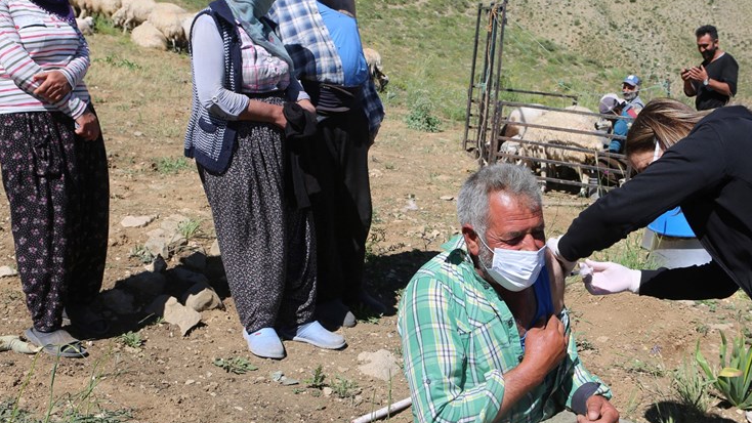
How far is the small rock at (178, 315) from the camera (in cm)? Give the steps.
Opposite edges: (155, 299), (195, 327)
Physical size: about 23.9 cm
Size in pixels = sqrt((195 - 155)^2 + (327 - 299)^2) = 49 px
Focal length: about 700 px
Distance from the camera = focal length * physical size / size in pixels = 700 * 23.9 / 49 = 341.4 cm
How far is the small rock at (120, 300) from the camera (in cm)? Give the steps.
Opposite edges: (103, 302), (134, 302)
Physical size: about 15.9 cm
Size in pixels = 134 - 103 = 31 px
Distance from the camera = focal length * physical size / size in pixels = 700 * 15.9 / 31 = 359.0 cm
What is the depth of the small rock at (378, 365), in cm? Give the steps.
Opposite edges: (357, 367), (400, 367)
Physical size: about 20.4 cm
Size in pixels = 400 - 357 = 43 px
Distance from the camera = focal length * physical size / size in pixels = 700 * 20.4 / 43 = 332.1 cm
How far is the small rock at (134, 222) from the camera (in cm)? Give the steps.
Opposite edges: (119, 222), (151, 221)
Physical size: about 20.8 cm
Size in pixels = sqrt((151 - 119)^2 + (222 - 221)^2) = 32 px
Distance from the camera = focal length * physical size / size in pixels = 700 * 20.8 / 32 = 455.0 cm
